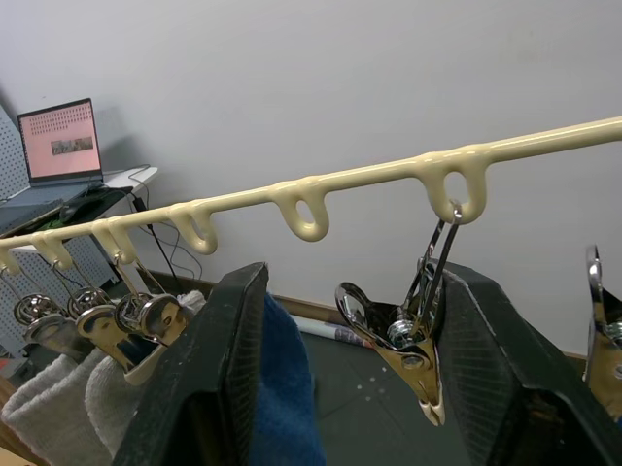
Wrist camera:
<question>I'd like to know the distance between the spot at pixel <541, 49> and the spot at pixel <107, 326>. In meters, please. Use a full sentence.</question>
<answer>The estimated distance from the spot at pixel <107, 326> to the spot at pixel <541, 49> is 0.770 m.</answer>
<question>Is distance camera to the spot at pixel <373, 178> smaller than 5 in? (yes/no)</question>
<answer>Yes</answer>
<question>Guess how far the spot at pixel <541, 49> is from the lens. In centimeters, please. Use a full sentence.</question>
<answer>From the viewpoint of this photo, the spot at pixel <541, 49> is 64.1 cm away.</answer>
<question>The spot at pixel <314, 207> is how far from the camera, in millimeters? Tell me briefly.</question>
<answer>The spot at pixel <314, 207> sits 95 mm from the camera.</answer>
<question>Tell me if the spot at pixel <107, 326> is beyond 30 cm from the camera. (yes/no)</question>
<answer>No</answer>
